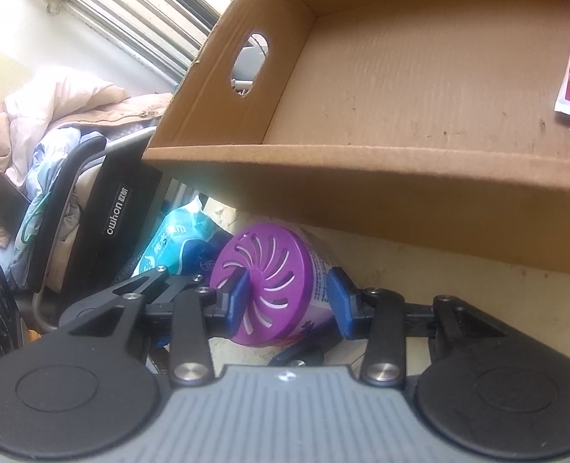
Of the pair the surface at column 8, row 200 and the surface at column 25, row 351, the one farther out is the surface at column 8, row 200.
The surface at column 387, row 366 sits 6.5 cm from the camera.
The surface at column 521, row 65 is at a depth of 18.2 cm.
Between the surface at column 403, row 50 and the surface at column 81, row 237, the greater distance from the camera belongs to the surface at column 81, row 237.
